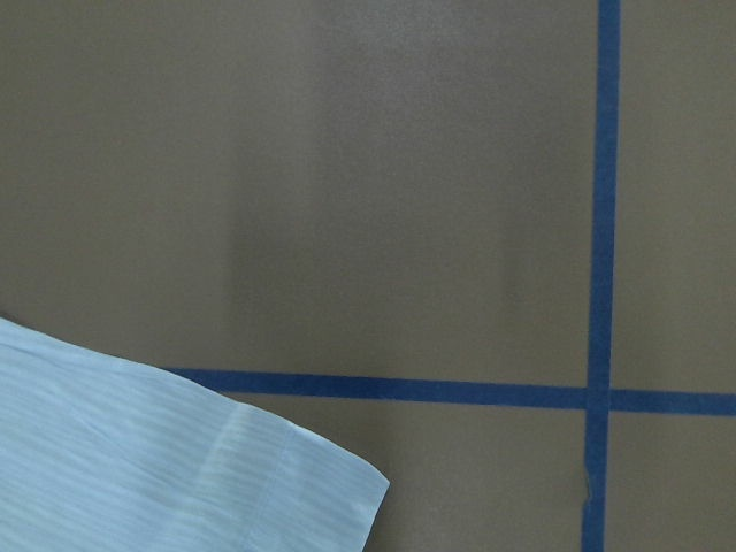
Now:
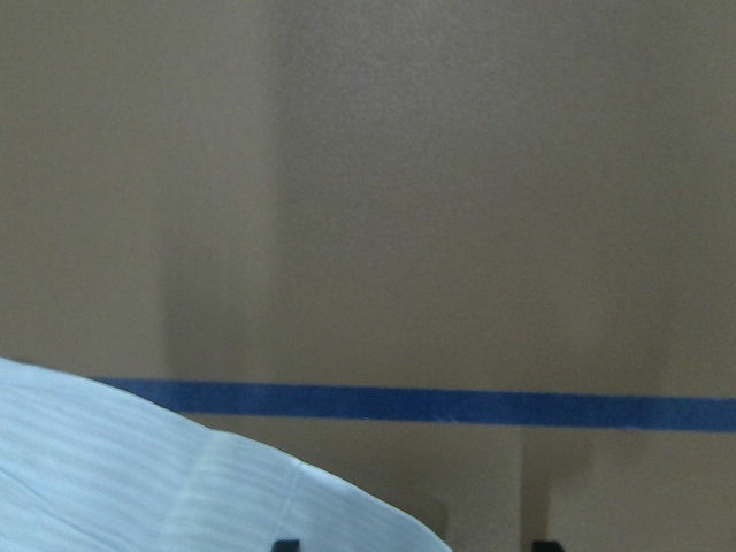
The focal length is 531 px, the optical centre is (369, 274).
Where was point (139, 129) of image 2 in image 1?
[201, 211]
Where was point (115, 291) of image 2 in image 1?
[180, 312]
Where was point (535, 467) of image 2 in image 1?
[445, 430]
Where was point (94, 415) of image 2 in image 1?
[161, 392]
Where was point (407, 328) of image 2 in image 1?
[364, 338]
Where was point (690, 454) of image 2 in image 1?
[544, 423]
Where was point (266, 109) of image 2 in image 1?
[280, 201]
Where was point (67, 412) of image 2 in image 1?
[143, 390]
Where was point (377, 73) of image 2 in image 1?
[349, 181]
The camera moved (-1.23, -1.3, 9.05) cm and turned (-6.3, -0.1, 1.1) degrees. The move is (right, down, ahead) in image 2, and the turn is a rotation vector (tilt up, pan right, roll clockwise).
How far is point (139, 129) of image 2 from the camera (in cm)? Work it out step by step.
In image 1: (201, 211)
Lens distortion: small
Without the rotation = (201, 211) rotated by (6.3, 0.1, -1.1) degrees = (197, 154)
Parallax in x = 197 - 139 = 58 px
Pixels from centre = 197 - 369 = -172 px
Depth = (focal length * move right - pixels from centre * move ahead) / parallax = (531 * (-1.23) - (-172) * 9.05) / 58 = (-653.13 - (-1556.6)) / 58 = 903.47 / 58 = 15.6 cm
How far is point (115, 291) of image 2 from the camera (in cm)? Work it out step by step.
In image 1: (180, 312)
Lens distortion: small
Without the rotation = (180, 312) rotated by (6.3, 0.1, -1.1) degrees = (182, 257)
Parallax in x = 182 - 115 = 67 px
Pixels from centre = 182 - 369 = -187 px
Depth = (focal length * move right - pixels from centre * move ahead) / parallax = (531 * (-1.23) - (-187) * 9.05) / 67 = (-653.13 - (-1692.35)) / 67 = 1039.22 / 67 = 15.5 cm
